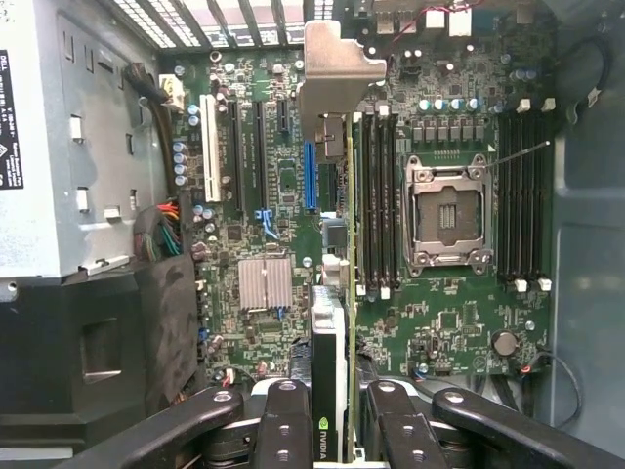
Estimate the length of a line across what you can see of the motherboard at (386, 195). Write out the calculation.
Real span ≈ 30.7 cm
Edge pixels: (188, 199), (550, 193)
Apparent span = √((550 - 188)² + (199 - 193)²) = 362 px
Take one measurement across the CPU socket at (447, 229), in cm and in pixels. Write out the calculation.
Real span ≈ 8.3 cm
Edge pixels: (446, 168), (448, 265)
Apparent span = √((448 - 446)² + (265 - 168)²) = 97 px
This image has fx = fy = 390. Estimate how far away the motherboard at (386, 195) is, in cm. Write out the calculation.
Distance = focal length × real span / apparent span = 390 × 30.7 / 362 = 33.1 cm
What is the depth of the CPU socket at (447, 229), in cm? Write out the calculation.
Distance = focal length × real span / apparent span = 390 × 8.3 / 97 = 33.4 cm
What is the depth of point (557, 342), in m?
0.329
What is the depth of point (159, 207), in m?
0.284
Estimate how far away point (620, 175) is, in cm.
25.6
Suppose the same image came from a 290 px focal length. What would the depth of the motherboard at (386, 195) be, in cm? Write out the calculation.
Distance = focal length × real span / apparent span = 290 × 30.7 / 362 = 24.6 cm
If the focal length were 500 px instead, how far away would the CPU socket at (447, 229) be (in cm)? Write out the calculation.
Distance = focal length × real span / apparent span = 500 × 8.3 / 97 = 42.8 cm
